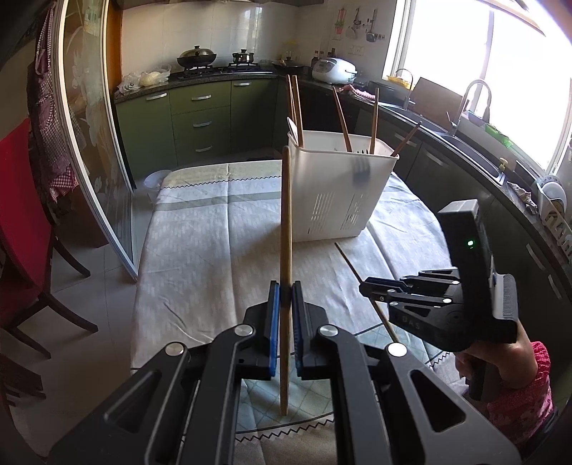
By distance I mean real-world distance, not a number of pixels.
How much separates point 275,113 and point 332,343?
1939 mm

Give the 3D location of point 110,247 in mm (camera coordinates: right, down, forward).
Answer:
(-1120, 84, 1094)

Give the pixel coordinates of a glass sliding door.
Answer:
(93, 143)

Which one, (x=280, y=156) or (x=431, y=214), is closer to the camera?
(x=431, y=214)

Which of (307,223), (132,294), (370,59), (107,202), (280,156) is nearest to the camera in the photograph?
(307,223)

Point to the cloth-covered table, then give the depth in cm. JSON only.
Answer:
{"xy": [215, 229], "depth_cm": 34.2}

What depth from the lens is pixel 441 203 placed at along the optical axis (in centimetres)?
77.5

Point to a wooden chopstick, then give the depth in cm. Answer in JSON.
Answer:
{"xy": [286, 215], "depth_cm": 12.1}

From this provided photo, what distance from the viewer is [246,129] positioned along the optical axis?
1.683 m

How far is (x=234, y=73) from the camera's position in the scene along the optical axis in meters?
1.295

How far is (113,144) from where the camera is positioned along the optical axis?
1023mm

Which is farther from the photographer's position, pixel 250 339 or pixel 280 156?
pixel 280 156

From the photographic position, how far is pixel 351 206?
0.299 metres

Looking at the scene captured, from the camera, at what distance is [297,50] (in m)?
1.632

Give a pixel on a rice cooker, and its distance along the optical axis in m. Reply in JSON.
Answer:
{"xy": [334, 70], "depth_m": 1.188}

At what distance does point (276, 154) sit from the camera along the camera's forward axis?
1.915m

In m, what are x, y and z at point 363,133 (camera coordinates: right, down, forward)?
(0.420, -0.535, 1.036)

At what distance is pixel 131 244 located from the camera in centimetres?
105.9

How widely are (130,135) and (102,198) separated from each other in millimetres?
772

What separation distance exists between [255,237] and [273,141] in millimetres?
1774

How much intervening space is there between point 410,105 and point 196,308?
158.0 centimetres

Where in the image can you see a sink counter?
(465, 143)

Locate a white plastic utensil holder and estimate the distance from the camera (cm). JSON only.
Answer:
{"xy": [333, 186], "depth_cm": 26.6}
